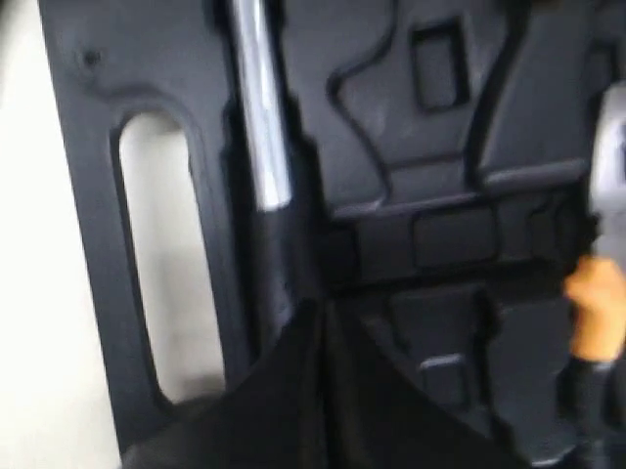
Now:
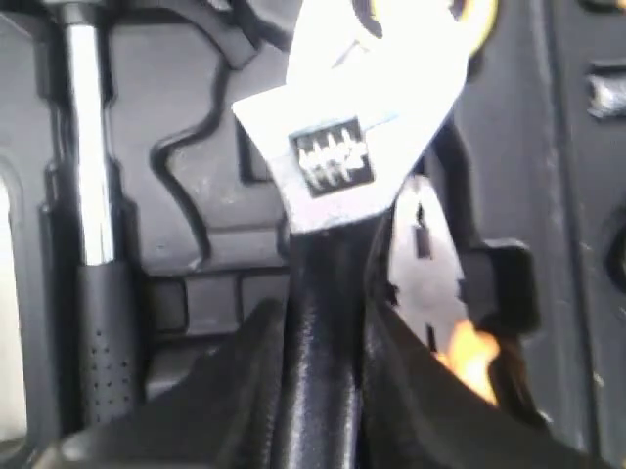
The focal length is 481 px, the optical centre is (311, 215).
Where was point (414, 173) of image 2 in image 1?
[610, 88]
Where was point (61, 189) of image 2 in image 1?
[235, 131]
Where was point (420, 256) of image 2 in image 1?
[625, 180]
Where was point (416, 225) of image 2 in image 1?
[621, 144]
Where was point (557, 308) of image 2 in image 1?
out of view
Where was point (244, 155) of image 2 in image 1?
[416, 81]
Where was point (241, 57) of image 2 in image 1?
out of view
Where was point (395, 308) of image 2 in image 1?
[600, 240]
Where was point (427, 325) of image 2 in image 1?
out of view
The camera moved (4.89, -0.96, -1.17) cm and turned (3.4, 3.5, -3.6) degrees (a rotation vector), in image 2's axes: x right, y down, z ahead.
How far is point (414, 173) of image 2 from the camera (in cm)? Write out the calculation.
Same point in image 1: (610, 88)
Lens distortion: small
With the camera's turn undone = (610, 88) rotated by (-3.4, -3.5, 3.6) degrees = (573, 139)
Disparity in x = 573 - 414 = 159 px
Pixels from centre = 573 - 311 = 262 px
Depth = (focal length * move right - pixels from centre * move ahead) / disparity = (481 * 4.89 - 262 * (-1.17)) / 159 = (2352.09 - (-306.54)) / 159 = 2658.63 / 159 = 16.7 cm
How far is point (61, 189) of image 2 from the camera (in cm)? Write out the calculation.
Same point in image 1: (235, 131)
Lens distortion: small
With the camera's turn undone = (235, 131) rotated by (-3.4, -3.5, 3.6) degrees = (210, 154)
Disparity in x = 210 - 61 = 149 px
Pixels from centre = 210 - 311 = -101 px
Depth = (focal length * move right - pixels from centre * move ahead) / disparity = (481 * 4.89 - (-101) * (-1.17)) / 149 = (2352.09 - 118.17) / 149 = 2233.92 / 149 = 15.0 cm
